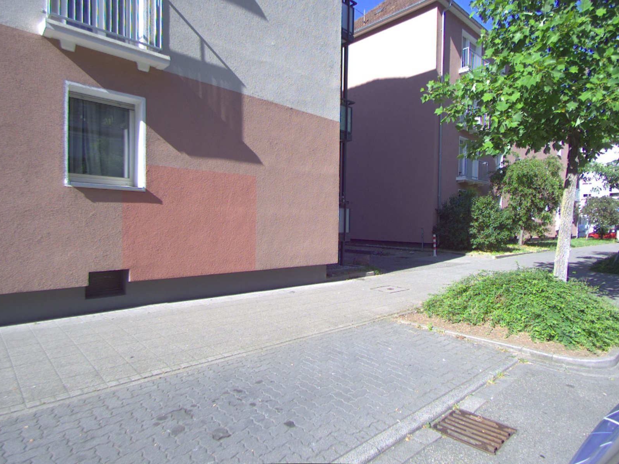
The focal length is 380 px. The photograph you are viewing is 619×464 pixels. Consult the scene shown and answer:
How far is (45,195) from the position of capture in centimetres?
519

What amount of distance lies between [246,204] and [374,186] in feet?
50.0

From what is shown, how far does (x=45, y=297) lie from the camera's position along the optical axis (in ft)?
17.6

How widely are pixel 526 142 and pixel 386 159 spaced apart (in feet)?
48.2

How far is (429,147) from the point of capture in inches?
754

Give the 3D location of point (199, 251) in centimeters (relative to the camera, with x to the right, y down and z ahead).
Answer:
(-193, 33, 672)

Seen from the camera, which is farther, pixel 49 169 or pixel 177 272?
pixel 177 272

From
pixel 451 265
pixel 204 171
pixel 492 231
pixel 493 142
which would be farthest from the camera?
pixel 492 231

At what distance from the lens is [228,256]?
7124 millimetres

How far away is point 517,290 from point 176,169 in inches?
226

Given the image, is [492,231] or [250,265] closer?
[250,265]

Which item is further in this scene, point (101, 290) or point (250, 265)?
point (250, 265)

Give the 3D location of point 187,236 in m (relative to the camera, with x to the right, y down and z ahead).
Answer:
(-2.09, 0.08, 6.58)

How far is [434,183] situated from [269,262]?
13548mm

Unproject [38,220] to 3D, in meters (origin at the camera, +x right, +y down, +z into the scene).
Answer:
(-3.62, -0.15, 5.13)

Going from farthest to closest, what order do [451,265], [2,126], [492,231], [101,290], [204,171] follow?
[492,231], [451,265], [204,171], [101,290], [2,126]

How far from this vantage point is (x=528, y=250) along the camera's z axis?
18.8 metres

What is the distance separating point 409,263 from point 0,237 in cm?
1152

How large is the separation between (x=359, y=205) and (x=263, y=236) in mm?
15345

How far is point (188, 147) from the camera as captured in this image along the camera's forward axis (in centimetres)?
654

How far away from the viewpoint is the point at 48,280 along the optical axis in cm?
522

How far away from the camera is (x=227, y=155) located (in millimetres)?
7060

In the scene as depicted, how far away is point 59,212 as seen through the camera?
5.28 m
